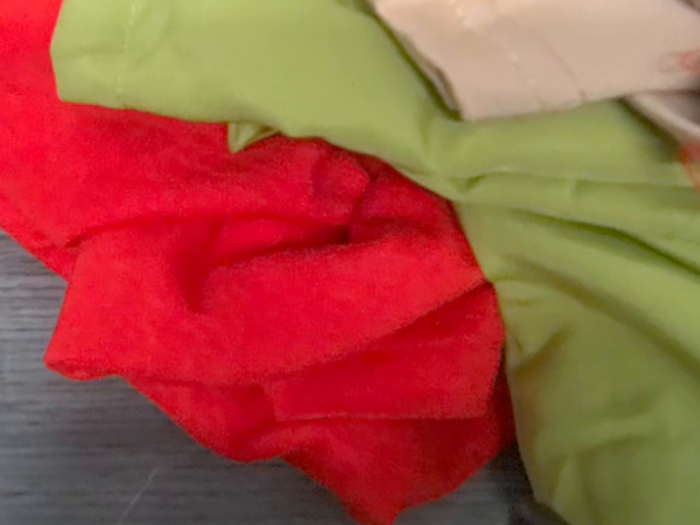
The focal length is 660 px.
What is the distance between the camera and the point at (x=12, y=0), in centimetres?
Roughly 14.3 cm.
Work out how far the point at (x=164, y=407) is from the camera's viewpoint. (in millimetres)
It's 130 mm away.
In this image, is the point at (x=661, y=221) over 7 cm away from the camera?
yes
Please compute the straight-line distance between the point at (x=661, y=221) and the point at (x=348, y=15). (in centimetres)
Around 6.1 cm.
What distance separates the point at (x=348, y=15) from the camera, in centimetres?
Somewhere near 11.4 cm.
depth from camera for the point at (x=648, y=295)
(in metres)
The depth is 0.130 m.
